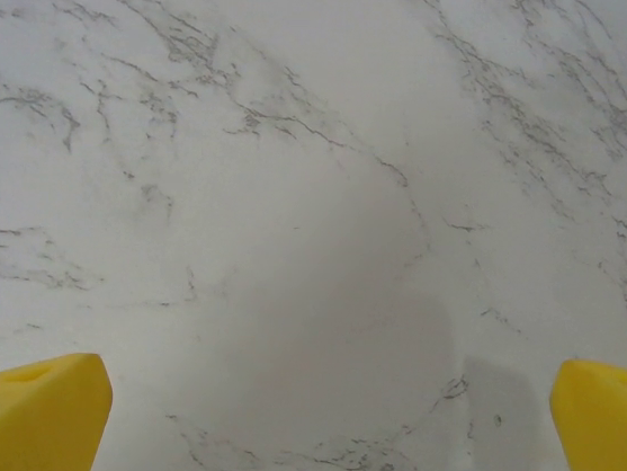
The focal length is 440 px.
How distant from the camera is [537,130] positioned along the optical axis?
8.84 inches

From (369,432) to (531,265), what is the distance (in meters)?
0.112

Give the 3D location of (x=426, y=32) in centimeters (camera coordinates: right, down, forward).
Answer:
(5.4, -9.7, 21.0)

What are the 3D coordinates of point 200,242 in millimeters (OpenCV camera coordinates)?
(-41, 3, 161)

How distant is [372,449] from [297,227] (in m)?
0.092

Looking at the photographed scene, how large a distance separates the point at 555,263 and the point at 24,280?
0.739ft

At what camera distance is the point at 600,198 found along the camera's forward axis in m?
0.233

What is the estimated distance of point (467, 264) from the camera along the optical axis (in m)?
0.198

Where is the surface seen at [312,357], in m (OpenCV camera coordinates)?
(0.000, 0.047, 0.168)

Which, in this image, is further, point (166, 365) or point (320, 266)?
point (320, 266)

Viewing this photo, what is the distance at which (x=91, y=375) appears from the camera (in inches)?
3.49

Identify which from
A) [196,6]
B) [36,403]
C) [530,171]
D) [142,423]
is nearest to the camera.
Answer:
[36,403]

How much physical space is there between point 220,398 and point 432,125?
14.7cm

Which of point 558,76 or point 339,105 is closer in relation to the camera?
point 339,105

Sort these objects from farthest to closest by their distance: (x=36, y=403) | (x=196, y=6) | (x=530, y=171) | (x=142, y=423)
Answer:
(x=530, y=171), (x=196, y=6), (x=142, y=423), (x=36, y=403)

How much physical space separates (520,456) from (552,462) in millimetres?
19

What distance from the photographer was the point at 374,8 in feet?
0.663

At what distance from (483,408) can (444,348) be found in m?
0.033

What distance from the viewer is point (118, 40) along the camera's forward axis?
16.3 cm

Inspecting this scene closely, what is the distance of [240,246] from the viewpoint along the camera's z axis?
16.6 centimetres

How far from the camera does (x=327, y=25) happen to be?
0.631 ft

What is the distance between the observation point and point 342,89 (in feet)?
0.624
